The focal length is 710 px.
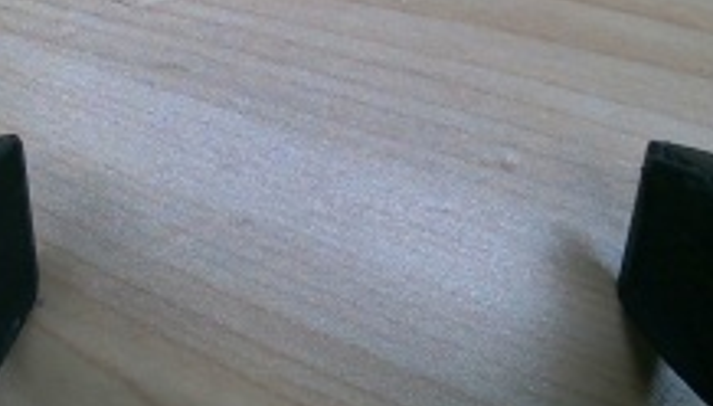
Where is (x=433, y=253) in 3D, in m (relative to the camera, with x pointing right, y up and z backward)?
(0.011, -0.007, -0.106)

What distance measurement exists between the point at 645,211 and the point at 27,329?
8.1 cm

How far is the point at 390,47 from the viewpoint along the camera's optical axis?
0.390ft

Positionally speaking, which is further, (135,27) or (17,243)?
(135,27)

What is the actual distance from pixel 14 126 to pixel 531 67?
0.084m

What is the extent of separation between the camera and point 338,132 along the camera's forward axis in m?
0.112

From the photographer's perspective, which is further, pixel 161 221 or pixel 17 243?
pixel 161 221

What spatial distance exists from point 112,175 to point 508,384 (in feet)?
0.210

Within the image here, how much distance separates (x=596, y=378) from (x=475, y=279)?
0.020 m

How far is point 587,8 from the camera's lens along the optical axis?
126mm

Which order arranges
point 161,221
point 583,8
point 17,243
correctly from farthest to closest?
point 583,8, point 161,221, point 17,243

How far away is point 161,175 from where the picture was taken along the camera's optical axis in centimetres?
10.6

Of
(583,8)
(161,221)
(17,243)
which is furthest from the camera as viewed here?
(583,8)

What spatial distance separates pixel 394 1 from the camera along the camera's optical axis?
0.402 ft

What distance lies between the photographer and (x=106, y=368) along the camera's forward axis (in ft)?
0.310

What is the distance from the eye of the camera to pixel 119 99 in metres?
0.110

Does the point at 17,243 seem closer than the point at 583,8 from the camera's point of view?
Yes

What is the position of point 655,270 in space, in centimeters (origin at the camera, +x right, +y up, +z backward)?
(3.4, -0.8, -8.8)

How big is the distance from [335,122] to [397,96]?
0.011 metres

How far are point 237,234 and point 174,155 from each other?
1.6 cm

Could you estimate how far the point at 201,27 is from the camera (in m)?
0.117

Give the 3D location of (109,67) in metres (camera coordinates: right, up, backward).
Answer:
(-0.041, 0.022, -0.112)

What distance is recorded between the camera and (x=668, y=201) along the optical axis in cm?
8.4
